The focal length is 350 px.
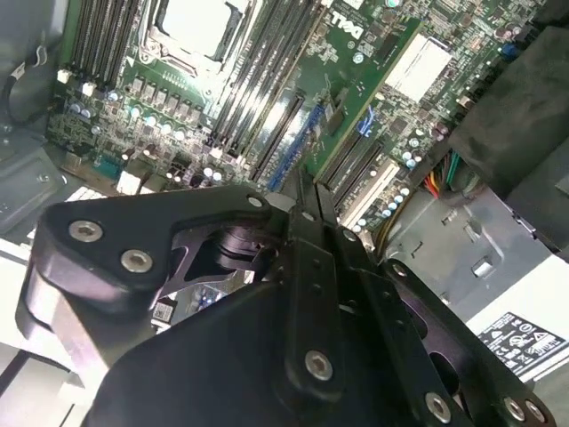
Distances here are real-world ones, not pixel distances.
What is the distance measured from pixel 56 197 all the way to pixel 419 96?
302 millimetres

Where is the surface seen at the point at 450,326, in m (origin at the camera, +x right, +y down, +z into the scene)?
(0.050, 0.035, 0.105)

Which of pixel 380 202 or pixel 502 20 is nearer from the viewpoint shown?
pixel 502 20

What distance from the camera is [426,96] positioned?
0.288 meters

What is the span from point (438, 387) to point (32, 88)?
33.1 cm

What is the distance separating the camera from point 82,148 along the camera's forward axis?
317mm

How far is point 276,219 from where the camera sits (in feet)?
0.415

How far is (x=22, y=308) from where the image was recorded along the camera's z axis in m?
0.080

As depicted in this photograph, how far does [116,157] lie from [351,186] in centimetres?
22.3

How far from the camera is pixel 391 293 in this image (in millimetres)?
99

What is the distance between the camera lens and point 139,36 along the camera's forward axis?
0.274m

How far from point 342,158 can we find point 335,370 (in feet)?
0.880

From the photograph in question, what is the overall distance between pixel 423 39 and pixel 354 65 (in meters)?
0.053

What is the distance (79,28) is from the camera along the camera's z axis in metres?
0.269

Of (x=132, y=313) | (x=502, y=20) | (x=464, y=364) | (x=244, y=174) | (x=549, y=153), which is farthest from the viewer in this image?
(x=244, y=174)

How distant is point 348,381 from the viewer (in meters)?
0.073

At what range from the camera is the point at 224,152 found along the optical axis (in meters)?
0.313

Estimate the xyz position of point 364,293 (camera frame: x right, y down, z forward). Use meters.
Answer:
(0.022, 0.023, 0.097)

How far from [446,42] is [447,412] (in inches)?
10.80

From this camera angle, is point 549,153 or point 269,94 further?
point 269,94

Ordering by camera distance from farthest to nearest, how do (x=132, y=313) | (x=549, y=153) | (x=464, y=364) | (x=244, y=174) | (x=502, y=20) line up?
(x=244, y=174), (x=502, y=20), (x=549, y=153), (x=464, y=364), (x=132, y=313)

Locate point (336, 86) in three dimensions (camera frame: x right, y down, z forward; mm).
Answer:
(44, -101, 288)

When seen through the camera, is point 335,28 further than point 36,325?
Yes
